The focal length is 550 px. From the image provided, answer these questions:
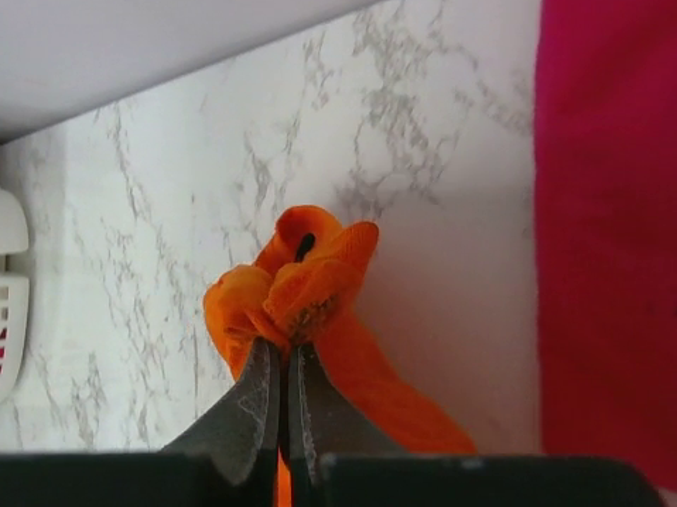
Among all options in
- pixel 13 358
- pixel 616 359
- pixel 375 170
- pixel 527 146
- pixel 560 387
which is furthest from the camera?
pixel 13 358

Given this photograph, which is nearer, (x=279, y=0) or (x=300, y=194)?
(x=279, y=0)

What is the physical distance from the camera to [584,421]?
0.223 meters

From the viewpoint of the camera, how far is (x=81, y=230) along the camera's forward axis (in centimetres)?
49.8

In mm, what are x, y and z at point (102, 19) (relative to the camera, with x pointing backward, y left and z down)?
(-318, 139, -138)

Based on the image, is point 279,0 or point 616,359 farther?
point 279,0

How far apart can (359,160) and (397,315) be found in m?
0.088

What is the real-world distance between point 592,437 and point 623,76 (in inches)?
5.31

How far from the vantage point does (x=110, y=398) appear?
18.41 inches

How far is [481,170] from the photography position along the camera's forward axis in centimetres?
26.6

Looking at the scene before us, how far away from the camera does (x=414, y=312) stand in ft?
0.941

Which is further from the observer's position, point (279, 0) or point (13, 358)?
point (13, 358)

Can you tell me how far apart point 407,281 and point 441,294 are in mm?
20

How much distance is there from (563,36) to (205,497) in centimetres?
22.4

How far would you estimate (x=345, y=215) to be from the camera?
31.4cm

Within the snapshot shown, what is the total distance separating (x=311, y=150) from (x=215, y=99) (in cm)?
9.9

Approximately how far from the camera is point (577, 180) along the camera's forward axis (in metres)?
0.217

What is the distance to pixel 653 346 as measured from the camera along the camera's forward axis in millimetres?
202

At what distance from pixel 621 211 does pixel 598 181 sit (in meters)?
0.014

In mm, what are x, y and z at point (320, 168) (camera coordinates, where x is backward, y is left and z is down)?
(-325, 11, -49)

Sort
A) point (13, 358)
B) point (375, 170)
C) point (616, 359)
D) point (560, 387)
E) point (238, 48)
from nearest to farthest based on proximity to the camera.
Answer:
point (616, 359)
point (560, 387)
point (375, 170)
point (238, 48)
point (13, 358)

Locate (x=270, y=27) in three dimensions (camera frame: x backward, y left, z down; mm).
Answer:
(-337, 41, -137)

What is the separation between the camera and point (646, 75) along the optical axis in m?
0.196
